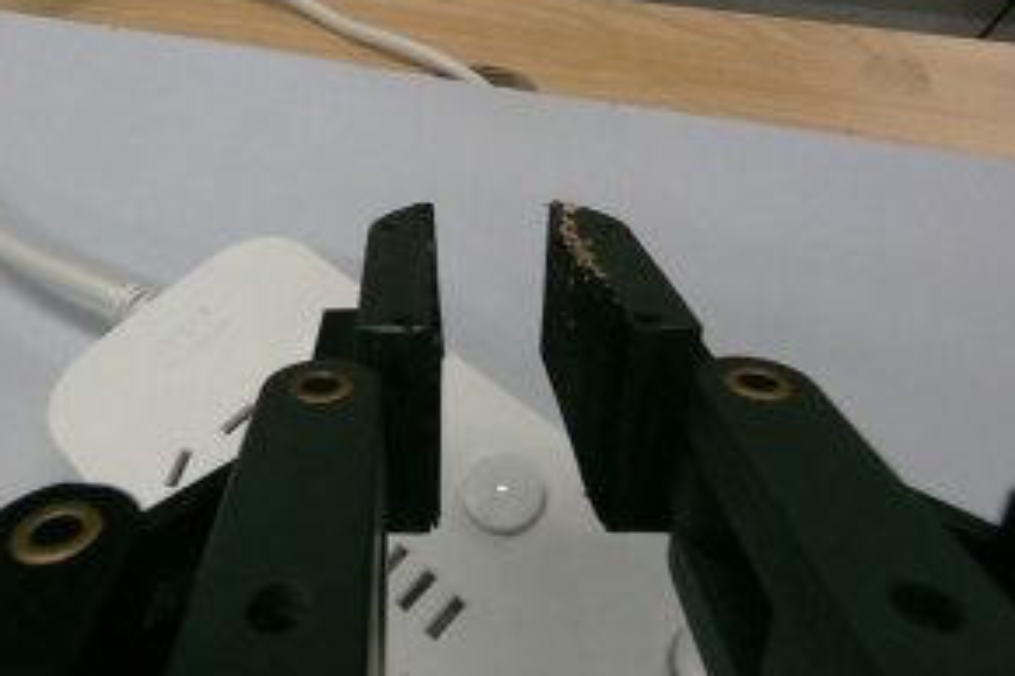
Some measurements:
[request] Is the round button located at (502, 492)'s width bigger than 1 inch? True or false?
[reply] false
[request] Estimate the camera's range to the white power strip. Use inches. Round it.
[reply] 5 inches
